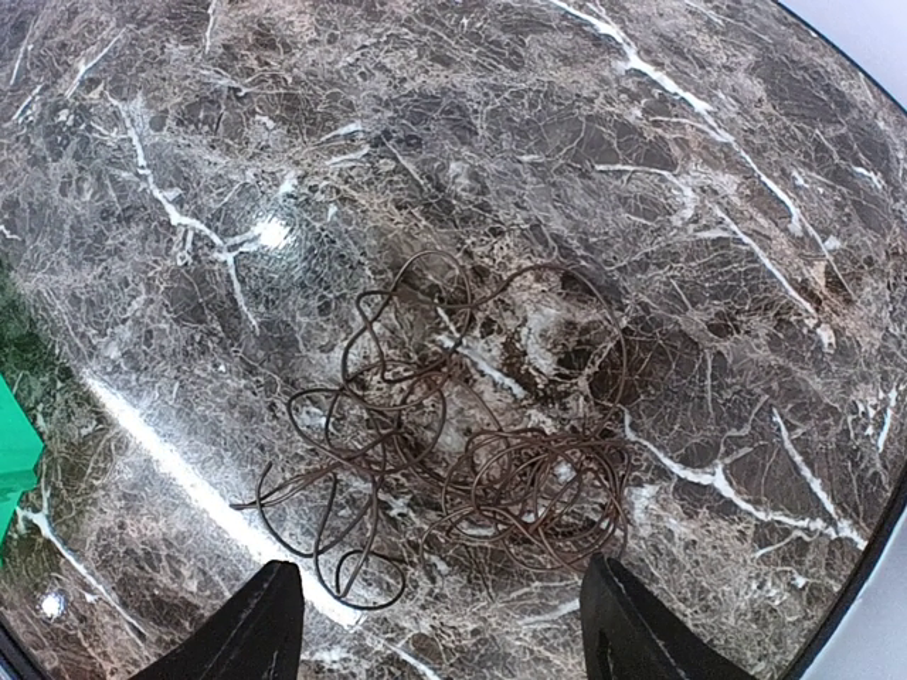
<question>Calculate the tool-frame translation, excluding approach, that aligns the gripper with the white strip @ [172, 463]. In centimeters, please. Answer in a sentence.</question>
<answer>In the gripper's own frame, pointing the fingers straight at the white strip @ [172, 463] calls for a shift of 14.2 centimeters to the left and 6.8 centimeters down.</answer>
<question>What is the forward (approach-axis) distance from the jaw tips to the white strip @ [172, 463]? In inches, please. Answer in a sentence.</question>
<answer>For the fingertips to be even with the white strip @ [172, 463], the arm must advance 4.4 inches.</answer>
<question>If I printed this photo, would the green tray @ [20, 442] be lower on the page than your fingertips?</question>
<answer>Nope.</answer>
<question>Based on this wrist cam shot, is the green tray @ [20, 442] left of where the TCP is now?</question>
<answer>Yep</answer>
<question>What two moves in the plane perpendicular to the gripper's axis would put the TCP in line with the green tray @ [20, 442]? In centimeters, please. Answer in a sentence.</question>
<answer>To center the green tray @ [20, 442] on the tool axis, the gripper moves 25.5 centimeters to the left and 6.1 centimeters down.</answer>
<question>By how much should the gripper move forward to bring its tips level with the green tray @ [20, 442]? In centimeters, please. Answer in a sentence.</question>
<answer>For the fingertips to be even with the green tray @ [20, 442], the arm must advance 10.4 centimeters.</answer>
